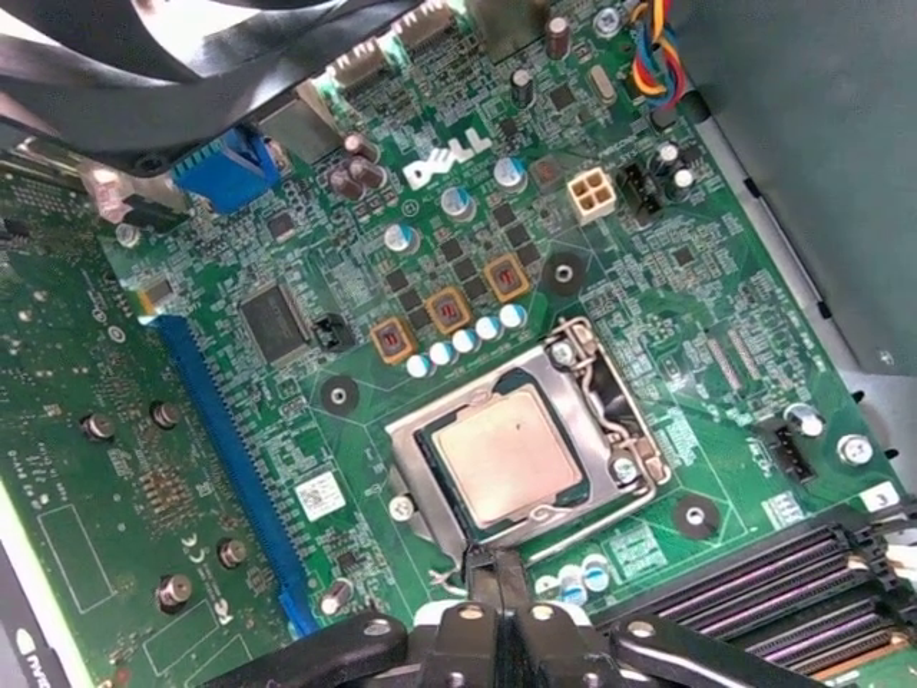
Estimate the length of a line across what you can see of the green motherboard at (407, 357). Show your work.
Physical size ≈ 18.3 cm
Edges: (16, 504), (753, 229)
Apparent size = √((753 − 16)² + (504 − 229)²) = 787 px
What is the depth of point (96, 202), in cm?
17.2
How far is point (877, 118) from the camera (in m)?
0.104
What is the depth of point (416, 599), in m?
0.167
